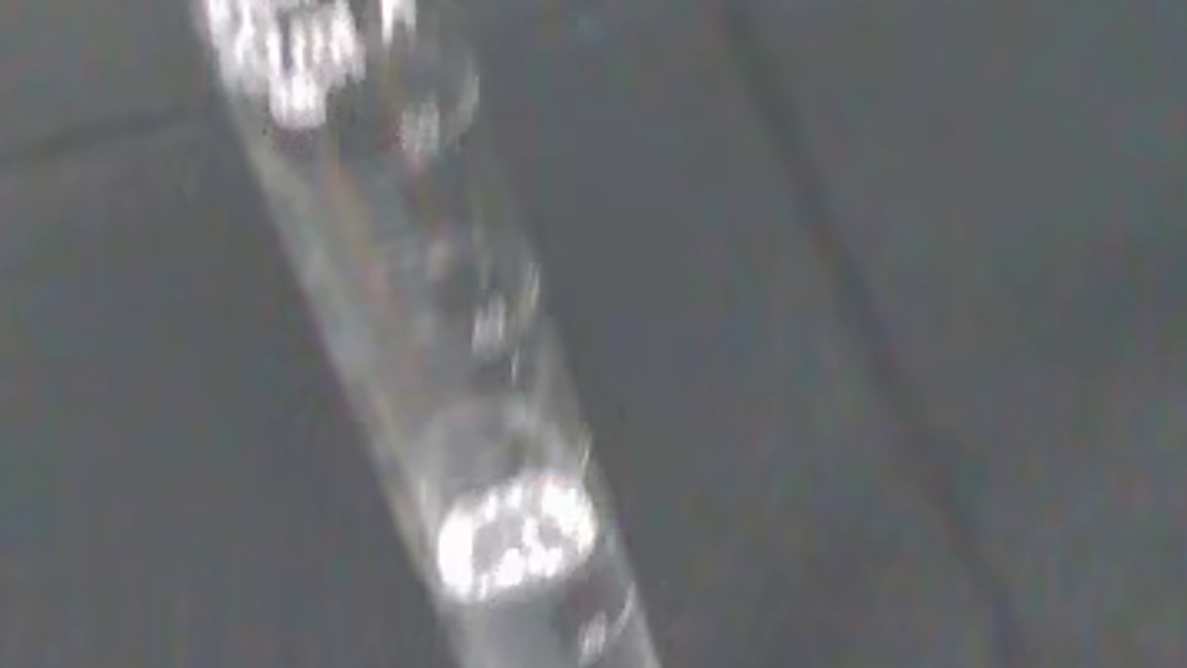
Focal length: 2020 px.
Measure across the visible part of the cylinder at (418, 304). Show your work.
Real span ≈ 2.6 cm
Edges: (325, 342), (535, 258)
Apparent span = sqrt((535 - 325)^2 + (342 - 258)^2) = 226 px
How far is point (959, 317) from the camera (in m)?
0.401
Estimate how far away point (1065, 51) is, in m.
0.451
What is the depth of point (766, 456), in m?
0.387
